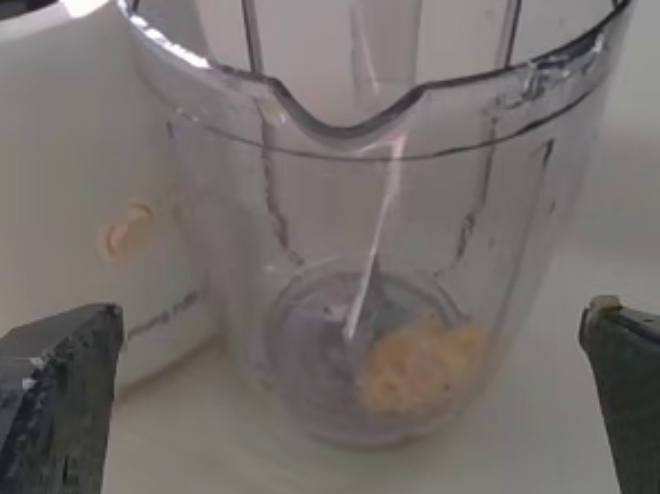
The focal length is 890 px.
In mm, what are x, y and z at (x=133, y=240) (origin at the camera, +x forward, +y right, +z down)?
(283, -64, -2)

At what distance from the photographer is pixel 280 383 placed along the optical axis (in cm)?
28.7

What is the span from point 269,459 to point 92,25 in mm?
165

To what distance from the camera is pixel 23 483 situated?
65 mm

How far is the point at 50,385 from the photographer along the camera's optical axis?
0.073m

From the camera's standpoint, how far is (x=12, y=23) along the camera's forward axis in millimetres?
241

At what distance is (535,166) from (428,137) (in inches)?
1.51

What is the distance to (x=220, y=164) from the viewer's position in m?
0.196

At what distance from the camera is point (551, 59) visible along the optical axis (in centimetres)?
17.3

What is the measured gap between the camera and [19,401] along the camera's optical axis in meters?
0.069

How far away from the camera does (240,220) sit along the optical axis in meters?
0.212

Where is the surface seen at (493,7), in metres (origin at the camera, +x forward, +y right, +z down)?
(0.262, 0.047, -0.070)

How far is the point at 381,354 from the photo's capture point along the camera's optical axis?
0.263 metres

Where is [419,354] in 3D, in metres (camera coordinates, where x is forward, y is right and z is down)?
(0.266, 0.026, 0.032)

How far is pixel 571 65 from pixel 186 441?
0.208 m
